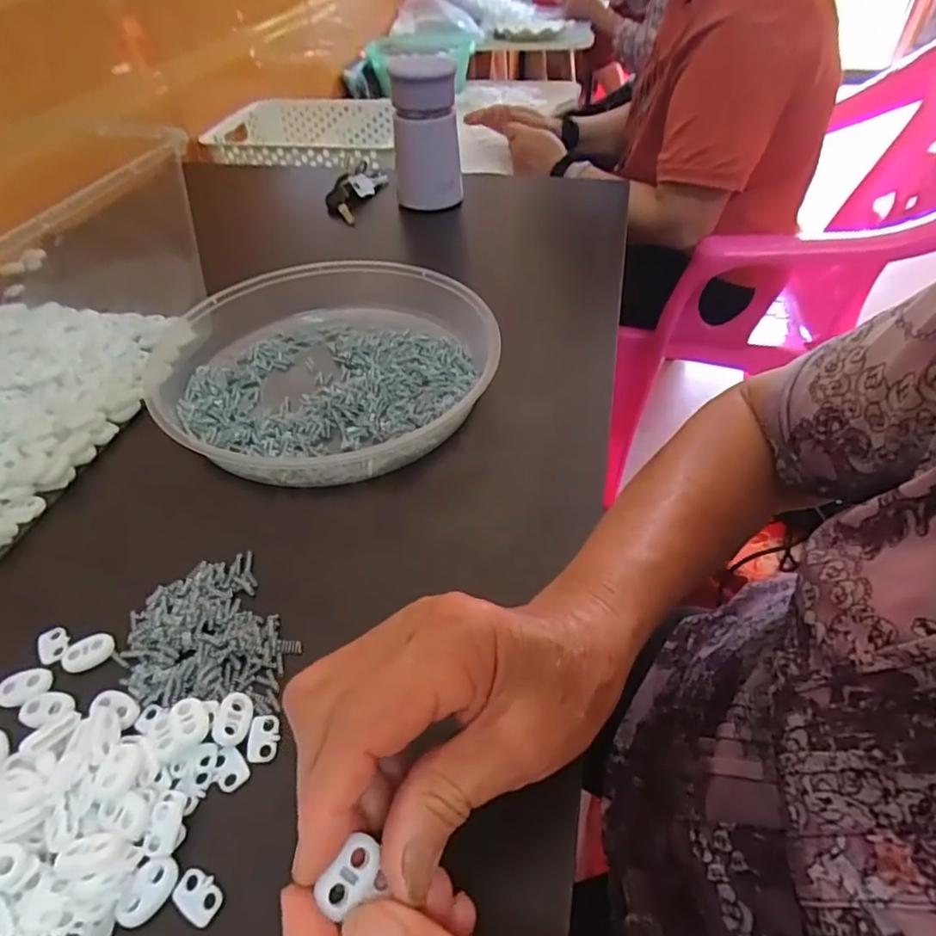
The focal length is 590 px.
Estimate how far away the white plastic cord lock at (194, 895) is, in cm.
21.7
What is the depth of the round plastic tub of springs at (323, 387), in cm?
42.7
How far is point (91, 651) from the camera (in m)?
0.284
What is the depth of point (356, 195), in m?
0.660
